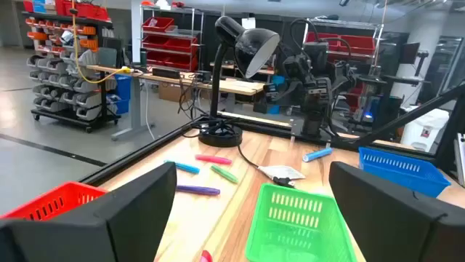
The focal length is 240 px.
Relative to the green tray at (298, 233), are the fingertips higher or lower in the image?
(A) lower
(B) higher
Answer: B
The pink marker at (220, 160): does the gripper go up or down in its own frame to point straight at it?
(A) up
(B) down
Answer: B
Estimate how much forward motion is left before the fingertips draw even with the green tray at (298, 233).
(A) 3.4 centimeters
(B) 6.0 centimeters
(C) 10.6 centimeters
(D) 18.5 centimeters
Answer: D
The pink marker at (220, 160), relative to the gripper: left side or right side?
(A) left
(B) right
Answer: A
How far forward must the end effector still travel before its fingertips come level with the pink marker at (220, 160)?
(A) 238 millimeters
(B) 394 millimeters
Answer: B
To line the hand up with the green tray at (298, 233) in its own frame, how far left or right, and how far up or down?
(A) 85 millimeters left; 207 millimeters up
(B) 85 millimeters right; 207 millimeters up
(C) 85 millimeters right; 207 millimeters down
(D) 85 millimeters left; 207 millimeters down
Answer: C
